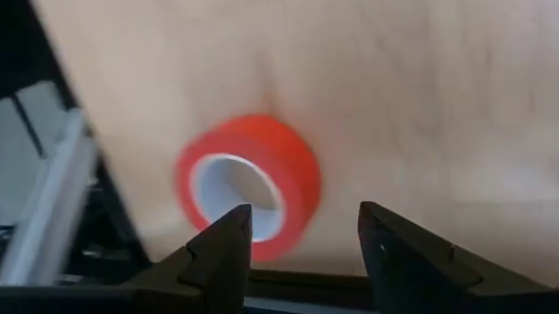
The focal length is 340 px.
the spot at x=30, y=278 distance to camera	15.3 cm
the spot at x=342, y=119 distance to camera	14.3 cm
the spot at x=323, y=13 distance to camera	12.9 cm
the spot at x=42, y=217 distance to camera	16.4 cm
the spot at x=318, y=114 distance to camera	14.6 cm
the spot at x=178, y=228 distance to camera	22.2 cm
